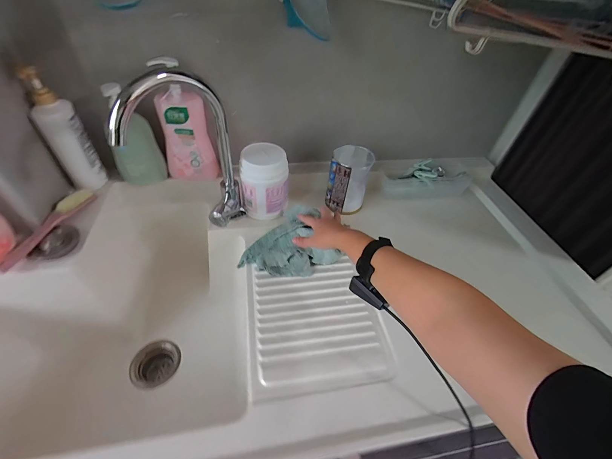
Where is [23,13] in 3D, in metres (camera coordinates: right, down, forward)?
(-0.516, -0.395, 0.526)

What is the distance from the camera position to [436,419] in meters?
0.43

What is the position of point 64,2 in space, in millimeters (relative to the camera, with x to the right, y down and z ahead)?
(-479, -449, 571)

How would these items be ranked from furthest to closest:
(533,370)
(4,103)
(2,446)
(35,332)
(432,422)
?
(35,332) → (2,446) → (4,103) → (432,422) → (533,370)

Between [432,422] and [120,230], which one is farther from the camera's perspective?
[120,230]

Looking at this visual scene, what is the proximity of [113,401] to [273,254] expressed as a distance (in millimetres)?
554

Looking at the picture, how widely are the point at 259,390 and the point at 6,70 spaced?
688 millimetres

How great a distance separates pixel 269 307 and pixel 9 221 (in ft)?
1.63

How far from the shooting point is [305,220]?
23.86 inches

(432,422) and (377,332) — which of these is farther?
(377,332)

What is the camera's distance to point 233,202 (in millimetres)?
660

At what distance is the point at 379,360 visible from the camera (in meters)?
0.50

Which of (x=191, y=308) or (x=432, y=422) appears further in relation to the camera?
(x=191, y=308)

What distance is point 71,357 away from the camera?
0.67 m

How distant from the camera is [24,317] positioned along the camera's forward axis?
60.8 cm

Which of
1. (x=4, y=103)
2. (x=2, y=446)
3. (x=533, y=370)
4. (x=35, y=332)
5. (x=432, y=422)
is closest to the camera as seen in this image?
(x=533, y=370)

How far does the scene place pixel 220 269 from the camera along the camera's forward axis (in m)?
0.71

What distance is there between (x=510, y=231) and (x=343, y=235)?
1.638 feet

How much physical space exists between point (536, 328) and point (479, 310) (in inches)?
17.67

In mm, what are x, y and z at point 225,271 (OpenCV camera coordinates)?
(-199, 103, 715)

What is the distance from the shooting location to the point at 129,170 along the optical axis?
26.12 inches

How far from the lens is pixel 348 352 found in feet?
1.67

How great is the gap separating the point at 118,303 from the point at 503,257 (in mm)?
906
